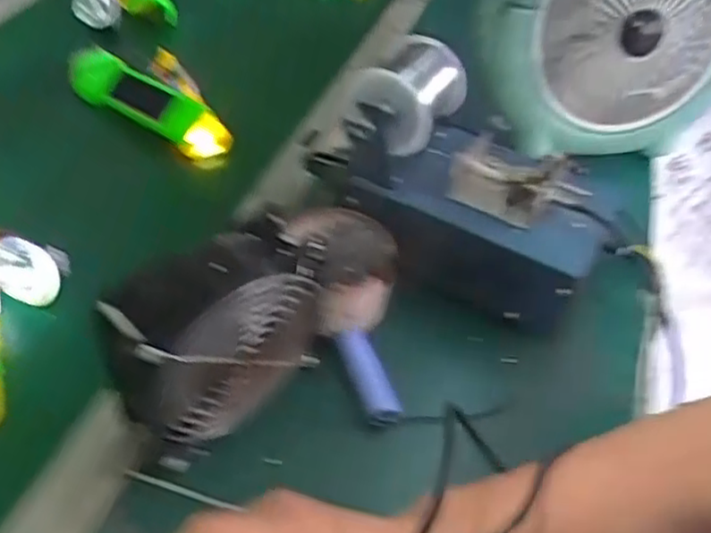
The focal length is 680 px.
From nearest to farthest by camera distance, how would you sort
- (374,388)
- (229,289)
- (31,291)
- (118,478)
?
(229,289) → (118,478) → (374,388) → (31,291)

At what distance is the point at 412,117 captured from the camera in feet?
1.51

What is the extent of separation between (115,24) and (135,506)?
0.60 m

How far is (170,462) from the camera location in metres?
0.39

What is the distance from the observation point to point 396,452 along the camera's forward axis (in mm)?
414

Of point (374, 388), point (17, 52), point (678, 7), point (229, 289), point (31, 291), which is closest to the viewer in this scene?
point (229, 289)

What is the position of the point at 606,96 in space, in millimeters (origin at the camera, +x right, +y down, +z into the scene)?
(260, -177, 695)

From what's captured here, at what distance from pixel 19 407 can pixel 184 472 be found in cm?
11.7

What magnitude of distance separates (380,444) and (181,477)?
0.12m

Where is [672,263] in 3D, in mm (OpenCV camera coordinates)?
(556, -5, 1172)

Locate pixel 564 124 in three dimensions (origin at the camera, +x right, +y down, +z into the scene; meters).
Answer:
(0.189, -0.128, 0.607)

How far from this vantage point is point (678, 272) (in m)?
1.18

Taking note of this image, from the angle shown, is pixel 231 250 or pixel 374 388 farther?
pixel 374 388

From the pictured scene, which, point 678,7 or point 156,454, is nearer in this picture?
point 156,454

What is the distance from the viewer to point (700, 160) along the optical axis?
1191 mm

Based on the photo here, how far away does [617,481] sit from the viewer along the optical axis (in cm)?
31.7

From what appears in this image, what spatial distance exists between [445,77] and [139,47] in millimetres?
397

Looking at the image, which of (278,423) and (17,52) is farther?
(17,52)

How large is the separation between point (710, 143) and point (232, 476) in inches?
44.71

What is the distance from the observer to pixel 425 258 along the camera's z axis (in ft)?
1.55

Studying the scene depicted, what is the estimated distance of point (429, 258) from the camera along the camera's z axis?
472 millimetres

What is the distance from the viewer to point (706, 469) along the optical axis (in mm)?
317

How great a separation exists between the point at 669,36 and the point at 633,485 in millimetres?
440
